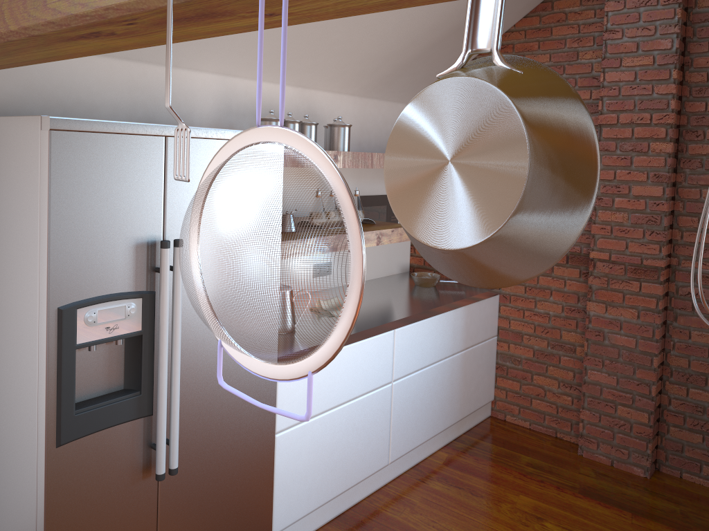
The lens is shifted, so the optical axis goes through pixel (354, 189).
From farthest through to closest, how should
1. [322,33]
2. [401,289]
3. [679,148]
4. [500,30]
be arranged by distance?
1. [401,289]
2. [679,148]
3. [322,33]
4. [500,30]

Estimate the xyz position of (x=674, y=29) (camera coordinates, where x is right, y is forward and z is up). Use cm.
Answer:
(167, 319, 84)

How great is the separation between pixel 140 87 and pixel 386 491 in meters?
2.31

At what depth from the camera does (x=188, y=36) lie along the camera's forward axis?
1024 mm

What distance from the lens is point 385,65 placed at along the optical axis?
12.0ft

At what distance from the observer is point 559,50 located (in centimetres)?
372

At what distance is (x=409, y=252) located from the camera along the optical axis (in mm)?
4427

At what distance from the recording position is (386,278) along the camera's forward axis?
13.5ft

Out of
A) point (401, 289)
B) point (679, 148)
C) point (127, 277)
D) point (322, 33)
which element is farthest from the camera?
point (401, 289)

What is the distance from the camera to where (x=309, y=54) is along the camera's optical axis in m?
3.20

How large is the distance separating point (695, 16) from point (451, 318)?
211cm

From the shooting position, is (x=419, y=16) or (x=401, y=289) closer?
(x=419, y=16)

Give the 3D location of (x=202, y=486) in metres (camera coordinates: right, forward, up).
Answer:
(-0.55, 2.20, -1.07)

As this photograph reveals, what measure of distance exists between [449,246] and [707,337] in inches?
134

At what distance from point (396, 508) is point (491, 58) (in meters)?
2.95

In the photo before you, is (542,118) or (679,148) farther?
(679,148)

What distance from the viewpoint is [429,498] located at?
303 cm

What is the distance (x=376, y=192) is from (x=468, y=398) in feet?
4.67

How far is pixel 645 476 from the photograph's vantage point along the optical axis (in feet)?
10.9

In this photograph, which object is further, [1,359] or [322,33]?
[322,33]

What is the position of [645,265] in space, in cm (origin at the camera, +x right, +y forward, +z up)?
(158, 331, -41)

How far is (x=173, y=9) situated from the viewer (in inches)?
32.5

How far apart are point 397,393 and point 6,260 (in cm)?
199
